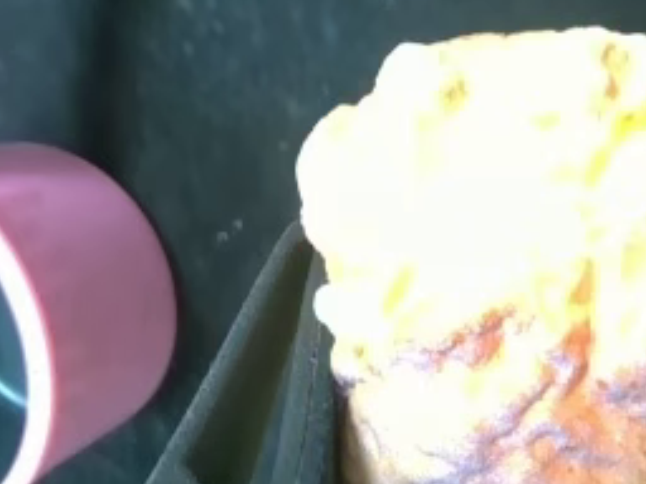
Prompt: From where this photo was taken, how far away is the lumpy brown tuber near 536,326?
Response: about 9.0 cm

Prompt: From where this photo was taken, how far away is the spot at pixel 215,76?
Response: about 20.4 cm

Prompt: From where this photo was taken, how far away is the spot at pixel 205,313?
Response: about 22.0 cm

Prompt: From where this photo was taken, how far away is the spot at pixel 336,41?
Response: about 18.9 cm

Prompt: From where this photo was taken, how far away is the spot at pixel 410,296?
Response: about 9.7 cm

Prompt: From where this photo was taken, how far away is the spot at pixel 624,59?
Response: about 10.5 cm

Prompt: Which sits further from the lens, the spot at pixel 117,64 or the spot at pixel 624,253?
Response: the spot at pixel 117,64

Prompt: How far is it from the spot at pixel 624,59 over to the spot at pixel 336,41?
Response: about 9.4 cm

